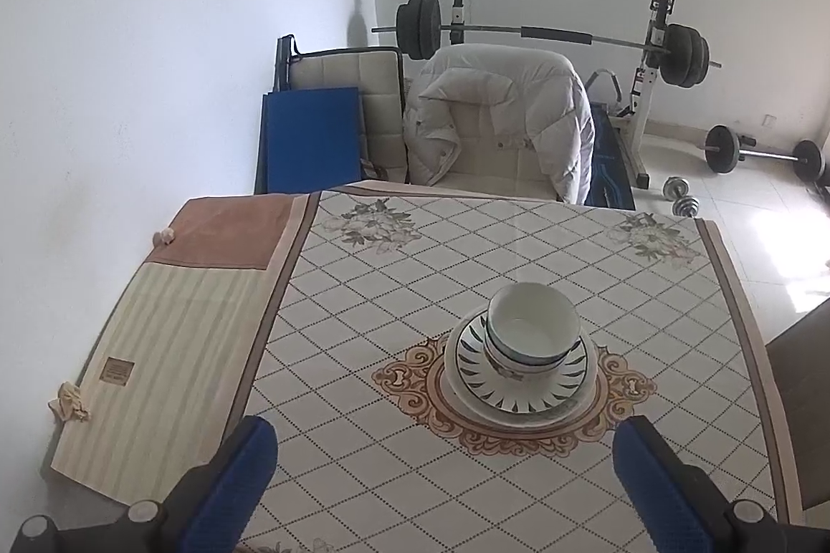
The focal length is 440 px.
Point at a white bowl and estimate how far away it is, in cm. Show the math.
Position in the image: (532, 321)
Edge pixels: (487, 325), (580, 330)
Size in pixels = √((580 − 487)² + (330 − 325)²) = 93 px
Actual size ≈ 11.5 cm
Distance = focal length × actual size ÷ size in pixels = 440 × 11.5 ÷ 93 = 54.4 cm
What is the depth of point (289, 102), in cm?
120.0
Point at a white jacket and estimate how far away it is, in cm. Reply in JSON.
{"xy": [532, 92], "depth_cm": 116.1}
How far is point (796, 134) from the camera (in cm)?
211.2
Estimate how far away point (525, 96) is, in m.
1.175
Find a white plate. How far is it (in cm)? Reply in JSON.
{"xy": [532, 402], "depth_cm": 54.7}
